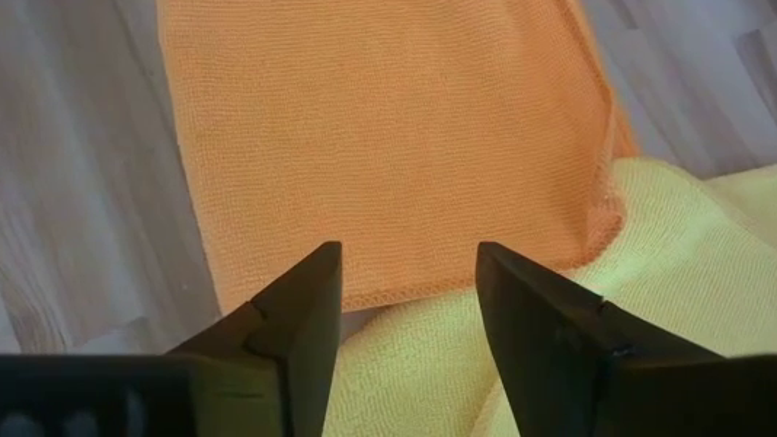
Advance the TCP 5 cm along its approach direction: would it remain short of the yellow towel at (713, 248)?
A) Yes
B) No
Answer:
A
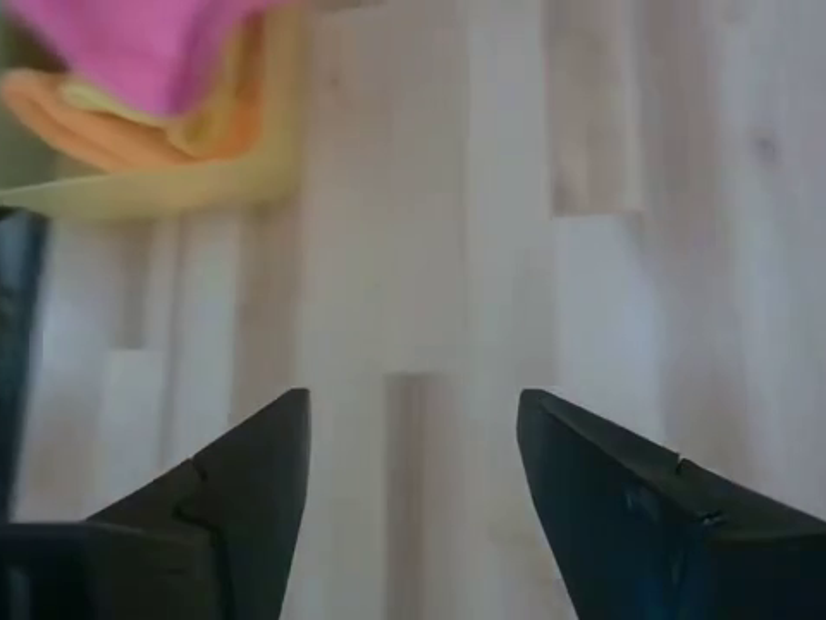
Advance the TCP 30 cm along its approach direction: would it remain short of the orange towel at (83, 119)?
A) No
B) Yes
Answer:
A
